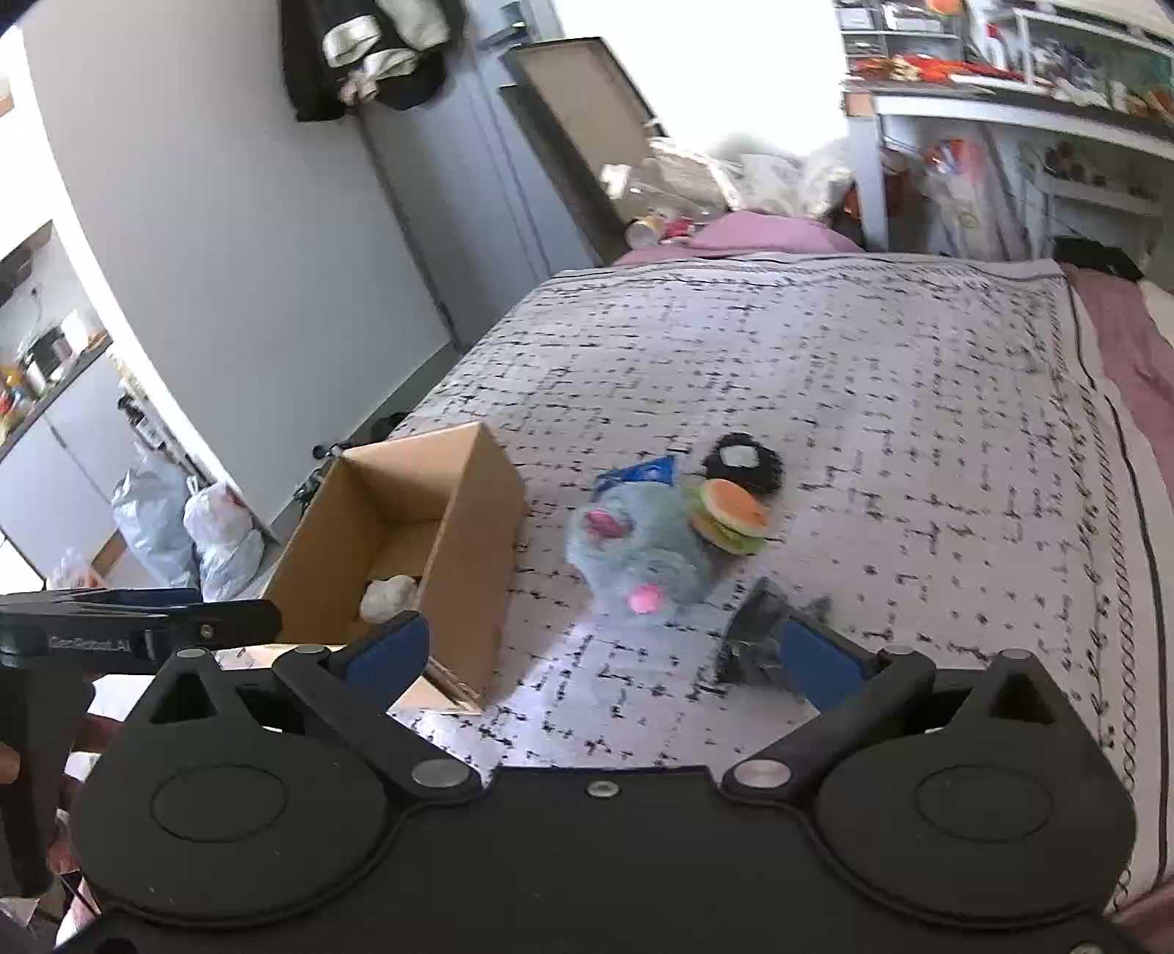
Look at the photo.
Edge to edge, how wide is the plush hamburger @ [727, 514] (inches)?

Maybe 2.1 inches.

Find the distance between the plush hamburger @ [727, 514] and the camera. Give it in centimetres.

Depth: 32.8 centimetres.

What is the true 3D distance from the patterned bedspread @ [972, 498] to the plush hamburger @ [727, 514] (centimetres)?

I get 18.3 centimetres.

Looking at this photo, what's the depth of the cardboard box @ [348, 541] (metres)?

That's 0.444 metres.

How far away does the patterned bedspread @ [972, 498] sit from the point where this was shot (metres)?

0.321 metres, roughly.

